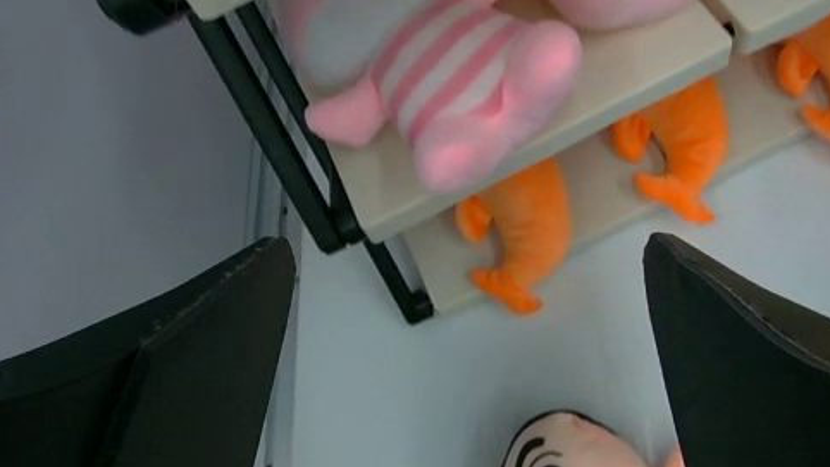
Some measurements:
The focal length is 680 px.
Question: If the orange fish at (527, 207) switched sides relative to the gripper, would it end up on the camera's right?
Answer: No

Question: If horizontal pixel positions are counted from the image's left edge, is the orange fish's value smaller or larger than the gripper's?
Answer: Larger

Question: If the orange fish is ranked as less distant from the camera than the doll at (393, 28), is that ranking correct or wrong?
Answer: Wrong

